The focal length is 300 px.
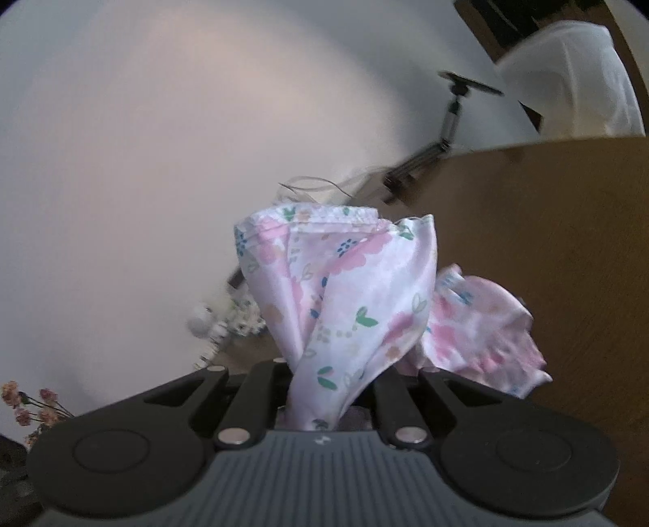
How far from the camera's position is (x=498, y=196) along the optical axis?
0.685ft

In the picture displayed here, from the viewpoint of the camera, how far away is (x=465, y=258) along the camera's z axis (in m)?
0.198

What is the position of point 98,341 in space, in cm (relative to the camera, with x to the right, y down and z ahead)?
(-74.3, 21.9, 76.7)

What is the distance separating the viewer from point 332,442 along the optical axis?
55 mm

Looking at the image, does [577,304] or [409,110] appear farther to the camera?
[409,110]

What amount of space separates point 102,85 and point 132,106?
15.6cm

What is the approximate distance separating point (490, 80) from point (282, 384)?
105.4 cm

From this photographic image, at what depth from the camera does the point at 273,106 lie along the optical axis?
2.222 ft

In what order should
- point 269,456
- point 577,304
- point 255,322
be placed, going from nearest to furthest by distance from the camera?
point 269,456 < point 577,304 < point 255,322

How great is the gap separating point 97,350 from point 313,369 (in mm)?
1044

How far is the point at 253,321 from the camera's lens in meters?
0.550

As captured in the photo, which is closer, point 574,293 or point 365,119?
point 574,293

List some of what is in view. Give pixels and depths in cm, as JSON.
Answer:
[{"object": "table", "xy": [547, 243], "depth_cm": 13.8}]

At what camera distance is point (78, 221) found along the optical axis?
2.186ft

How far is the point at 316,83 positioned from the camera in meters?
0.674

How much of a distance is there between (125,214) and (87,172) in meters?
0.195

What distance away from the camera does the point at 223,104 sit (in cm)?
65.7

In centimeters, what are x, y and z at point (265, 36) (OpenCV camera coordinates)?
(-16.1, -64.2, 61.7)
